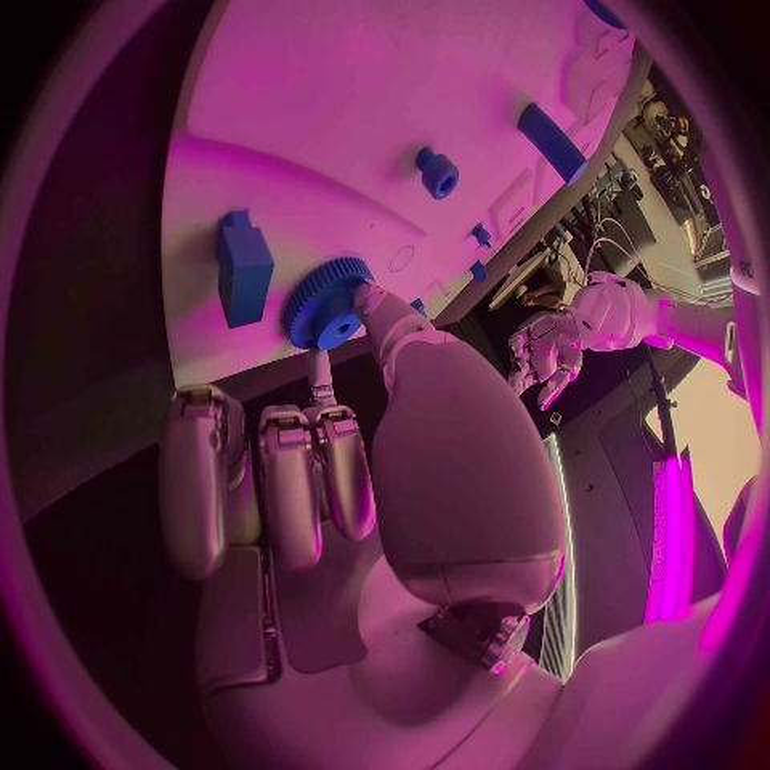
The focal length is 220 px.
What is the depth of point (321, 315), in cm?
11.3
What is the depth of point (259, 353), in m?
0.130
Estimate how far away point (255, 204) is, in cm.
5.7
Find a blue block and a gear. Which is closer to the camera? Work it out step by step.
Blue block: at (244, 265), depth ≈ 4.9 cm
Gear: at (328, 307), depth ≈ 11.2 cm
Depths: 4.9 < 11.2
Closer to the camera: blue block
